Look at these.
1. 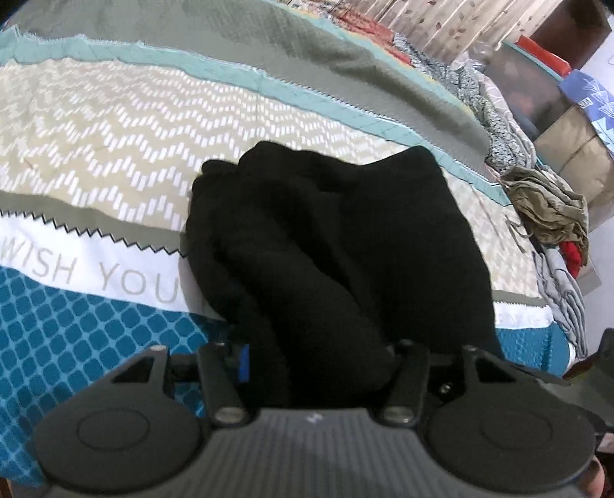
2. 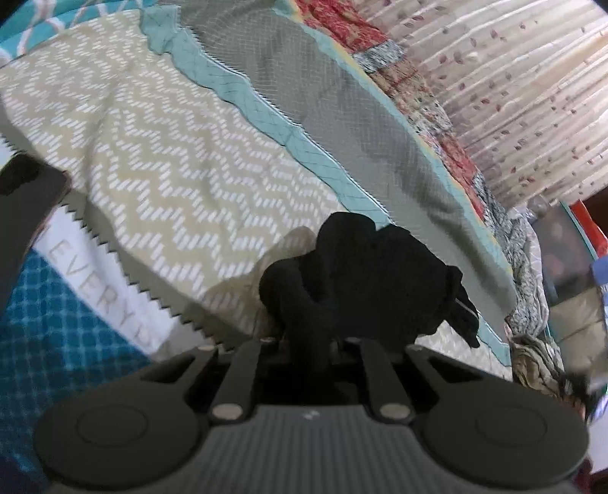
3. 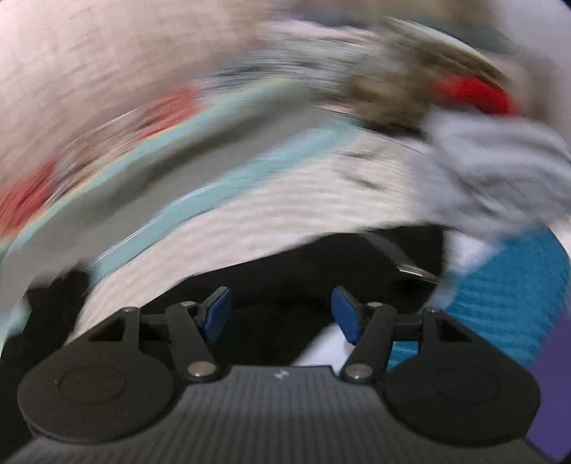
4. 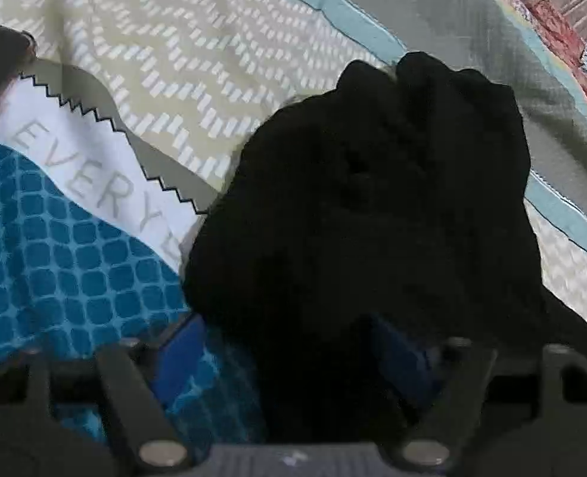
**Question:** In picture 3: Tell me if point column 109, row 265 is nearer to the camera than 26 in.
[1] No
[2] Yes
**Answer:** [2] Yes

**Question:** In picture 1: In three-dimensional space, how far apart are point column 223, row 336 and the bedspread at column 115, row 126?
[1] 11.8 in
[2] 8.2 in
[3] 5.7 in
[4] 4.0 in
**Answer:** [2] 8.2 in

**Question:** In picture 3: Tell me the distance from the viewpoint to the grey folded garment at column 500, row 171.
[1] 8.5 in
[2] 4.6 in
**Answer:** [1] 8.5 in

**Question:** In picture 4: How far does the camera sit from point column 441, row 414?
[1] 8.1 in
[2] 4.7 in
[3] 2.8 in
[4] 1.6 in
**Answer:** [3] 2.8 in

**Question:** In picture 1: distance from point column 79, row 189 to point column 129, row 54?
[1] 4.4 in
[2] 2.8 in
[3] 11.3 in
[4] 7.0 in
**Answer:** [3] 11.3 in

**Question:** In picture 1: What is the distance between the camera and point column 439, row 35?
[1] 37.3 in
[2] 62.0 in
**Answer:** [1] 37.3 in

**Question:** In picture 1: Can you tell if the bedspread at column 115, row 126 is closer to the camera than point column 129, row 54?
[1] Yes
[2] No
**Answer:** [1] Yes

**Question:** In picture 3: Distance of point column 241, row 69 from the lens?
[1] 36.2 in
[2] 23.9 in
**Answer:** [1] 36.2 in

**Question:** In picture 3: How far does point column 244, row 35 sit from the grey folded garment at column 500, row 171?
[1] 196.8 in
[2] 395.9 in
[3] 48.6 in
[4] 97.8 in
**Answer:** [3] 48.6 in

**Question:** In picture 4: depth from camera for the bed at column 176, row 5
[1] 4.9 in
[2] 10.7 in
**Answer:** [2] 10.7 in

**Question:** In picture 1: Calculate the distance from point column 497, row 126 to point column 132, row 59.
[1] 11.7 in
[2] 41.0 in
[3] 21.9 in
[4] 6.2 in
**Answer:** [2] 41.0 in

